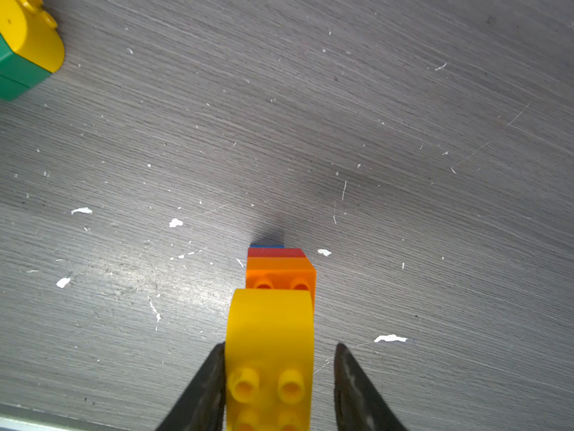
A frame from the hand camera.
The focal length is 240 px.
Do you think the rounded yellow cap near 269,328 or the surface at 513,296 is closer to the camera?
The rounded yellow cap near 269,328
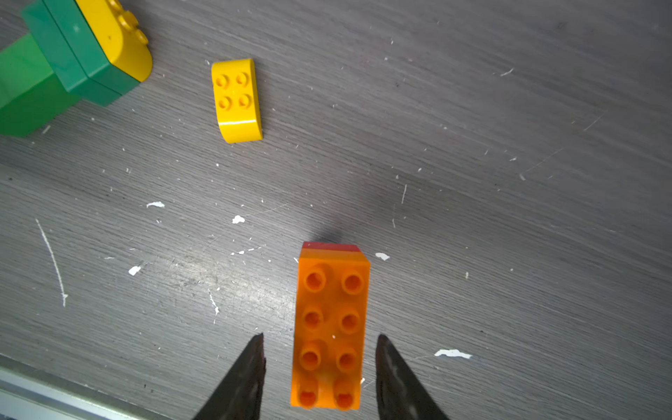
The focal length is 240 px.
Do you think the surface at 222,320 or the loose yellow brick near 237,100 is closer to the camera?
The loose yellow brick near 237,100
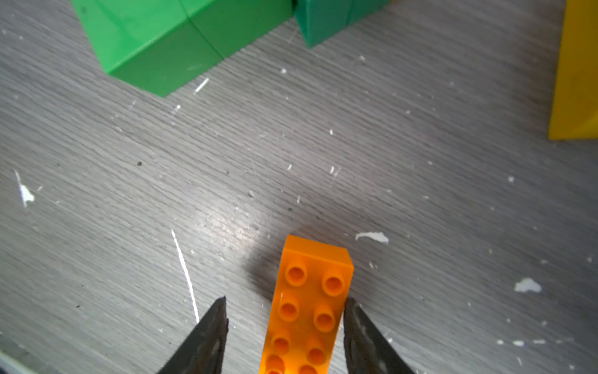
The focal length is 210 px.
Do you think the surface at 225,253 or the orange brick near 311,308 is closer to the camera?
The orange brick near 311,308
